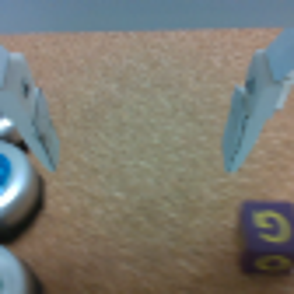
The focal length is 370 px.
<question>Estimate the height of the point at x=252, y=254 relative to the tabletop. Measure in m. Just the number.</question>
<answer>0.028</answer>
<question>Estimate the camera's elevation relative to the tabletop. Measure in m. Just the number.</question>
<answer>0.252</answer>
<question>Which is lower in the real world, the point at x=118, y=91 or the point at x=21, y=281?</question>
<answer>point at x=118, y=91</answer>
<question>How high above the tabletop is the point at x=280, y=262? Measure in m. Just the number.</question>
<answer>0.020</answer>
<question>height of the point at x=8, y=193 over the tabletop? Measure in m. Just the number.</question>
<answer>0.038</answer>
